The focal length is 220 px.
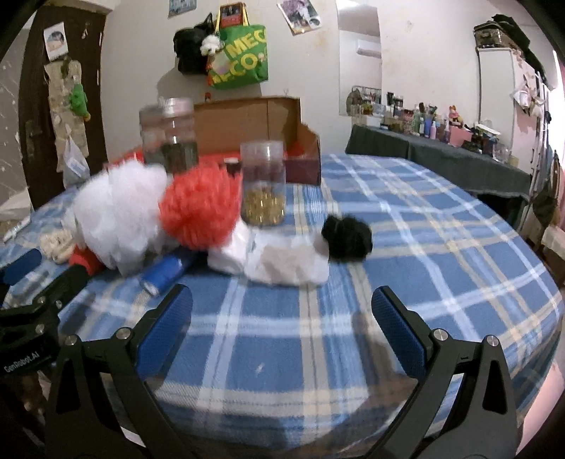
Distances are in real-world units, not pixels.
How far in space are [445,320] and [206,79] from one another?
150.1cm

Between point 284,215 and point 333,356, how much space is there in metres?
0.156

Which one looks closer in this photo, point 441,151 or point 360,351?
point 360,351

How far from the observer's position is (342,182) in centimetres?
31.9

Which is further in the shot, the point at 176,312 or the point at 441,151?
the point at 441,151

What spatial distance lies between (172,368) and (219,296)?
59 millimetres

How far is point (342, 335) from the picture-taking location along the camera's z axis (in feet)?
0.344

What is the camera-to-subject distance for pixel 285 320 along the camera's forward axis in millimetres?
117

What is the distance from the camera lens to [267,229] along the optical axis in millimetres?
208

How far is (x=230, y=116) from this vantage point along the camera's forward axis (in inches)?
18.80

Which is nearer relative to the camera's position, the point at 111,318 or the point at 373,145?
the point at 111,318

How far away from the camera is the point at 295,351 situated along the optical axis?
98 mm

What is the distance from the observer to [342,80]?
1.103m

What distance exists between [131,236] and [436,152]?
0.940 metres

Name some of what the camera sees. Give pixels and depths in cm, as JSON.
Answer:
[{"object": "open cardboard box", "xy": [254, 123], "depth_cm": 49.0}, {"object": "blue roll", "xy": [165, 272], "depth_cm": 13.7}, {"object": "black pompom", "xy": [348, 238], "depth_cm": 15.1}, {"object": "white plush", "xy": [282, 261], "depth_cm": 14.5}, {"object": "tall jar", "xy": [169, 130], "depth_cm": 16.0}, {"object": "smaller jar", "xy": [263, 184], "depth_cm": 19.5}]

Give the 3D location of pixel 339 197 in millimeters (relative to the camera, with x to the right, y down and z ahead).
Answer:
(74, -35, 268)

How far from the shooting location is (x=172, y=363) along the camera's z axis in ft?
0.285

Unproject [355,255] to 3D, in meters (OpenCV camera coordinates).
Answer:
(0.056, 0.023, 0.157)
